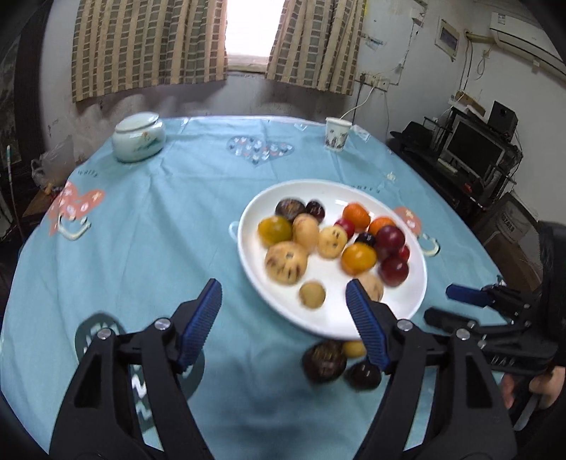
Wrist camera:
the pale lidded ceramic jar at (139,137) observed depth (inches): 13.9
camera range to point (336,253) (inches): 10.2
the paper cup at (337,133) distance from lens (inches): 20.6
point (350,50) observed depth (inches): 30.8
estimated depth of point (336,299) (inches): 9.0
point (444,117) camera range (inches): 44.2
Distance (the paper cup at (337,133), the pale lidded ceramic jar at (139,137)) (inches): 18.7
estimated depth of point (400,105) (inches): 44.8
